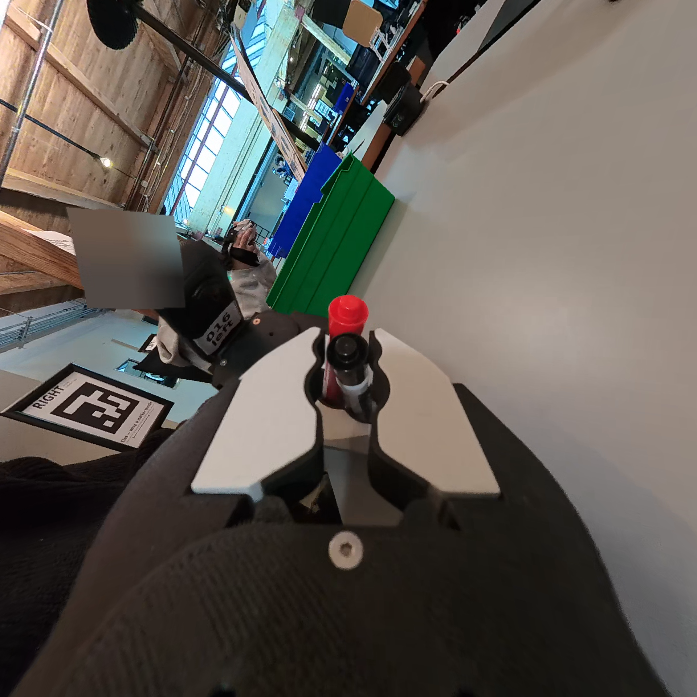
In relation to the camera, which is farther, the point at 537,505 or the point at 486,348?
the point at 486,348

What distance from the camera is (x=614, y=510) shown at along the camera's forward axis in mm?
111

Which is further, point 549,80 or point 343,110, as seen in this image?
point 343,110

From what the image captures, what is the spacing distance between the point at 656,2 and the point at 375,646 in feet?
1.23

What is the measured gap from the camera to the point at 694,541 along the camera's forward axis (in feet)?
0.30

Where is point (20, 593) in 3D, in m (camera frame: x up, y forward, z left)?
(-0.169, 0.202, 0.226)

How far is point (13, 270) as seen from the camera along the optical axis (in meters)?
3.58

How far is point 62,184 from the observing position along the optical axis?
367.1 centimetres

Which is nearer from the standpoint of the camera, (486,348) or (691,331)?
(691,331)

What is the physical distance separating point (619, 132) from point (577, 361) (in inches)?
5.98

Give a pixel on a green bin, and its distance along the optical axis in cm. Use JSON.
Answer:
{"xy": [339, 233], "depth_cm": 48.0}

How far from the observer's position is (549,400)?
0.482 ft

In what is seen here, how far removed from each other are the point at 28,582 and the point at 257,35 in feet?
24.20

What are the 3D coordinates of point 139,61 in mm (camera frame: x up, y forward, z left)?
(3804, 3877, 2775)

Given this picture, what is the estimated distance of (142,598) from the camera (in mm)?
44

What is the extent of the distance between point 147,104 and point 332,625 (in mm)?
6486

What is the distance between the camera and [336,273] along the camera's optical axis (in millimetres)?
499

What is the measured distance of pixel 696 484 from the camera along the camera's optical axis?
0.316ft
